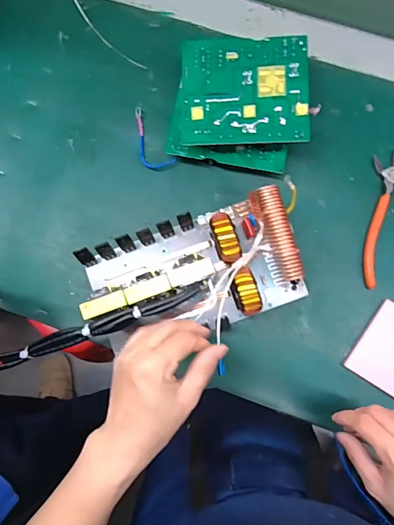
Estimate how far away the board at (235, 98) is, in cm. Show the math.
Edge pixels: (177, 91), (309, 91)
Physical size: about 13.7 cm
Apparent size = 309 - 177 = 132 px
Focal length: about 370 px
Depth = focal length * physical size / apparent size = 370 * 13.7 / 132 = 38.4 cm
